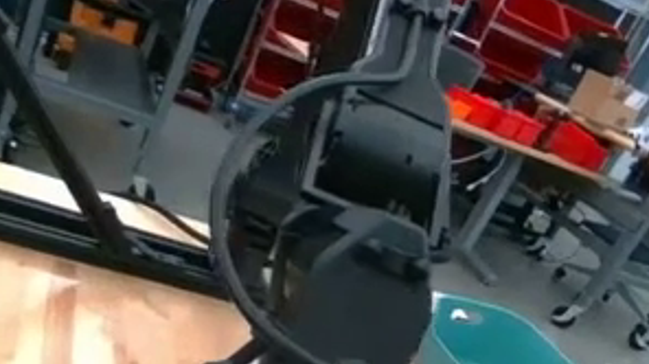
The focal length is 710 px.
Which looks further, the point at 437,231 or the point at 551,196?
the point at 551,196

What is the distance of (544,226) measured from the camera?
4678 mm

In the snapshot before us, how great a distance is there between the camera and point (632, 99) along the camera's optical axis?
159.65 inches

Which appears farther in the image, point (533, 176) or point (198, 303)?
point (533, 176)

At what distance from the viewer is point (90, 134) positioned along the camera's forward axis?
328.5 cm

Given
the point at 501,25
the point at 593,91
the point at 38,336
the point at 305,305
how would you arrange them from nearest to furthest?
1. the point at 305,305
2. the point at 38,336
3. the point at 593,91
4. the point at 501,25

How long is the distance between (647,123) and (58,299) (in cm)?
357.0

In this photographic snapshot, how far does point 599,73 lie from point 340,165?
4.018 metres

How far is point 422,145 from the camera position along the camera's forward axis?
0.383m

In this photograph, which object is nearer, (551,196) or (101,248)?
(101,248)

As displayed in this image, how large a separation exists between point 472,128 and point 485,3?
1617 mm

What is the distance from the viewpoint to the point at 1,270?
59.8 centimetres

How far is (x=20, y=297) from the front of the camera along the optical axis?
0.575m

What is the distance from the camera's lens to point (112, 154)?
3207 millimetres

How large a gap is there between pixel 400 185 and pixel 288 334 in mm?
105

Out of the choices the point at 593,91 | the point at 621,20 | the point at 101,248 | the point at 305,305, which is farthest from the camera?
the point at 621,20

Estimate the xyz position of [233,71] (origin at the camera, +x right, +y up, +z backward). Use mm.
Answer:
(-598, 701, -4619)

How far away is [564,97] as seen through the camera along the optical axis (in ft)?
14.076

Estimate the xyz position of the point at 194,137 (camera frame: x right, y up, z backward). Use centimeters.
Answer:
(-74.7, 25.1, -401.2)

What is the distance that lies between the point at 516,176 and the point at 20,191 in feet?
12.182

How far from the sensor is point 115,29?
152.20 inches

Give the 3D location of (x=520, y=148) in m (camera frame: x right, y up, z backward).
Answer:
(0.914, 0.147, -3.606)

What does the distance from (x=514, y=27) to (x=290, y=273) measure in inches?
189.54
